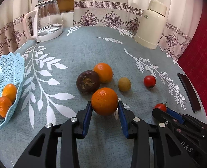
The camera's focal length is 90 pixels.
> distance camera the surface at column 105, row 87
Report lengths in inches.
Estimated at 4.7 inches.
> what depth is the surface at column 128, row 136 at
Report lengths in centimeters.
That's 6.6 centimeters.
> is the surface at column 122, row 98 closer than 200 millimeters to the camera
Yes
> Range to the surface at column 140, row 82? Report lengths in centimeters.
I'd estimate 19.0 centimeters.
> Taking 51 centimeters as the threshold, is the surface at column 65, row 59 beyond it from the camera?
No
